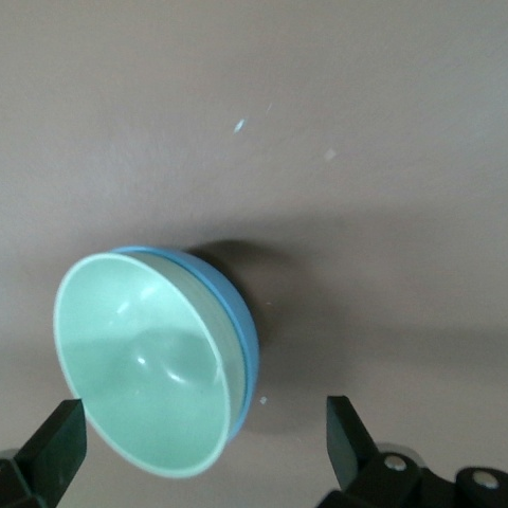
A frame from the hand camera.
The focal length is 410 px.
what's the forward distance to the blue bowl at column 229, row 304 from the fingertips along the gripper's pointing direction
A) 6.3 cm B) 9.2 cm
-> A)
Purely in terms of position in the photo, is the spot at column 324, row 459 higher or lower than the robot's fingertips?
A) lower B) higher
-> A)
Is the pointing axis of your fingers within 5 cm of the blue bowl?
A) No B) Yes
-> B)
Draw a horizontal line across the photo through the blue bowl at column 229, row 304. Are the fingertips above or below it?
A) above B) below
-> B)
